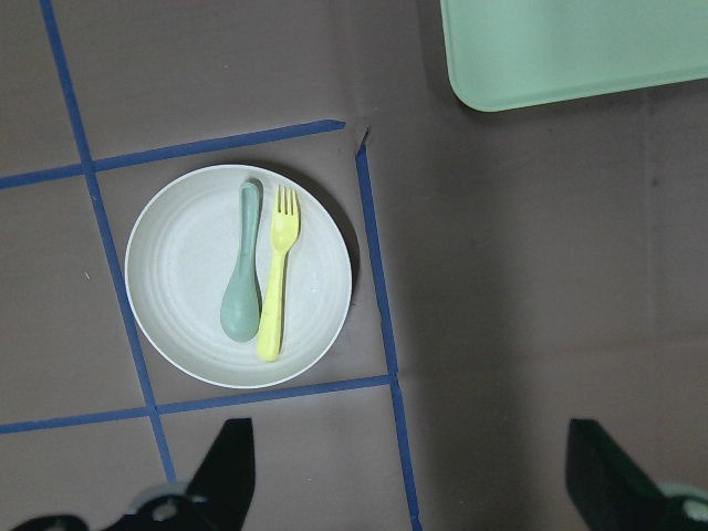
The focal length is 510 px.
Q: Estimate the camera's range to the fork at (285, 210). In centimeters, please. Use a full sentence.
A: Seen from the camera, the fork at (285, 210) lies at a depth of 44.8 cm.
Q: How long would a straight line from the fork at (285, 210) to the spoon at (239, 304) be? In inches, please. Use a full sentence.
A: The distance from the fork at (285, 210) to the spoon at (239, 304) is 3.8 in.
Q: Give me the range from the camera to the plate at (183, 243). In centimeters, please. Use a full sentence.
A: Along the camera's viewing axis, the plate at (183, 243) is 47.0 cm out.
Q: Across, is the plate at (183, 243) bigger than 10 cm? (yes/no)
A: Yes.
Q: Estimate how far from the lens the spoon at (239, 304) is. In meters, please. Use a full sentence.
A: In this image, the depth of the spoon at (239, 304) is roughly 0.468 m.
